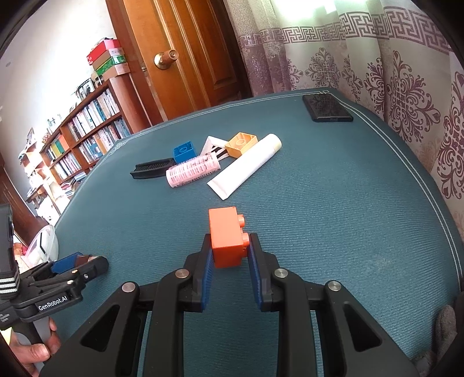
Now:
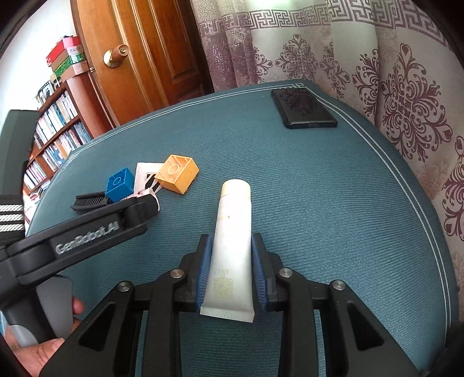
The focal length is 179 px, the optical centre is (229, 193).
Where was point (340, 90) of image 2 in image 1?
[356, 94]
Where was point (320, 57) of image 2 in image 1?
[341, 68]
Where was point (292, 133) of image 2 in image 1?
[317, 125]
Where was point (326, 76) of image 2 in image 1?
[347, 84]
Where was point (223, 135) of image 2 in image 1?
[266, 126]
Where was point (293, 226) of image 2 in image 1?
[318, 176]
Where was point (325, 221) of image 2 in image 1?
[340, 174]
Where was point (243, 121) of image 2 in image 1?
[281, 117]
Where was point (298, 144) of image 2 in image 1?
[322, 132]
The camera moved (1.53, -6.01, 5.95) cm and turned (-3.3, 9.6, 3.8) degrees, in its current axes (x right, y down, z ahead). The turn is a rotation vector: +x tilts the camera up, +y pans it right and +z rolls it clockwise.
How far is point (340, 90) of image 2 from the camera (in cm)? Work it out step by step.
Same point in image 1: (356, 94)
Lens distortion: too large to triangulate
Estimated depth ~ 23.0 cm
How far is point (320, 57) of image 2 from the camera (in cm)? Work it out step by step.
Same point in image 1: (341, 68)
Lens distortion: too large to triangulate
Estimated depth ~ 25.2 cm
